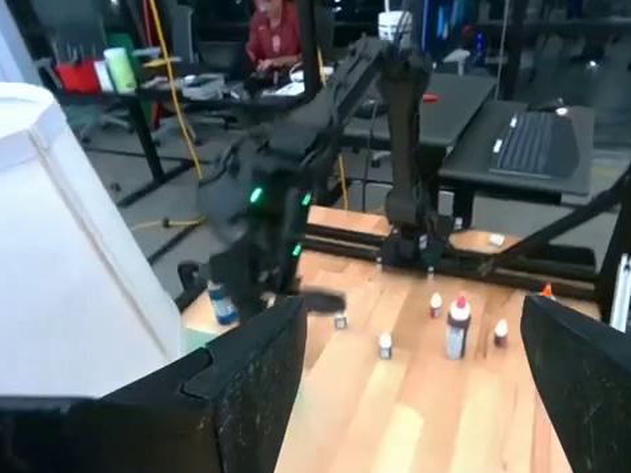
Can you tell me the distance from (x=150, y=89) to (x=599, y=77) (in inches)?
125.77

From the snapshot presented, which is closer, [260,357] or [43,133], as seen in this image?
[260,357]

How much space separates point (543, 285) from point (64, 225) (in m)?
0.75

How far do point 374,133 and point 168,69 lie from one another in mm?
1998

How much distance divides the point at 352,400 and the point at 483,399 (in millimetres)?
189

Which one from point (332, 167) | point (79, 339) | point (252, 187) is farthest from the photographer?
point (332, 167)

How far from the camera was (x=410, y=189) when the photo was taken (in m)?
0.75

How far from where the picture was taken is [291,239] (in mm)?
483

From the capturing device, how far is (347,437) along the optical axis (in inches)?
22.78

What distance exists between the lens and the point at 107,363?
28.9 cm

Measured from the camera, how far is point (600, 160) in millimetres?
2863

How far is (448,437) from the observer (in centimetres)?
55.7

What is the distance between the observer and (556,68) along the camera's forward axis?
3190 mm

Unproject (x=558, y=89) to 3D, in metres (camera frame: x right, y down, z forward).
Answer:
(1.936, -1.173, 3.251)

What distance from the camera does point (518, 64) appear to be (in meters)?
3.09

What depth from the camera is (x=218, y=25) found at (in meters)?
2.91

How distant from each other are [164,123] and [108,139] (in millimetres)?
810

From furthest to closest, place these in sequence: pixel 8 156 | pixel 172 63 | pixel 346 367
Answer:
pixel 172 63, pixel 346 367, pixel 8 156

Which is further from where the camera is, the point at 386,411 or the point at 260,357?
the point at 386,411

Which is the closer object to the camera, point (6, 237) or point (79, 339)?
point (6, 237)

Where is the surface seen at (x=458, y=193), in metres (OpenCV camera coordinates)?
(0.376, -0.112, 1.101)

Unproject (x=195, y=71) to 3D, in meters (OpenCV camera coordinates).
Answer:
(-0.679, -0.949, 2.574)

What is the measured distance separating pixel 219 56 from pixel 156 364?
264.5 cm
